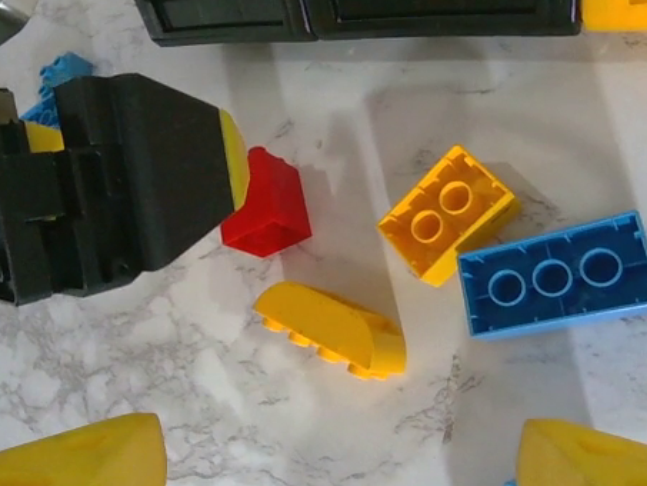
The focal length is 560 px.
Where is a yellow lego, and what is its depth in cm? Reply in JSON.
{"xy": [460, 203], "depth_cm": 22.3}
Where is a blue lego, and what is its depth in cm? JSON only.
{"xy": [584, 273], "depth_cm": 19.0}
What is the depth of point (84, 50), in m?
0.427
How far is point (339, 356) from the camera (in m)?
0.222
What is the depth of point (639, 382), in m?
0.192
